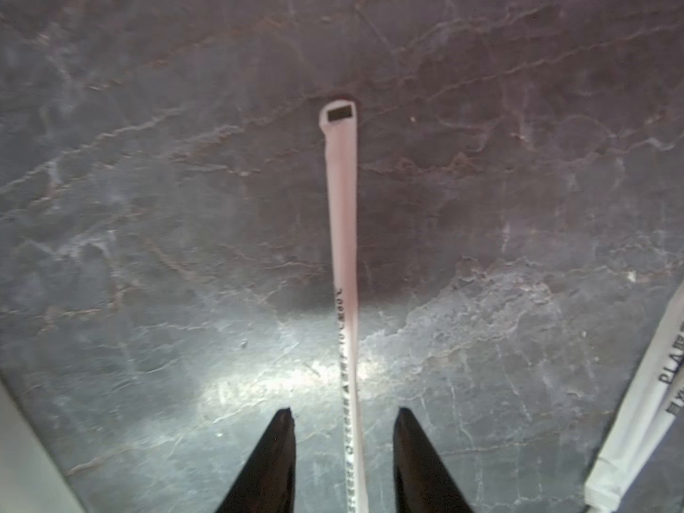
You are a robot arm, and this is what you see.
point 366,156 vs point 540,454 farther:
point 540,454
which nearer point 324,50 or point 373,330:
point 324,50
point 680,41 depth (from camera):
13 centimetres
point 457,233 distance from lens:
14 centimetres
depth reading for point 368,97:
13 centimetres
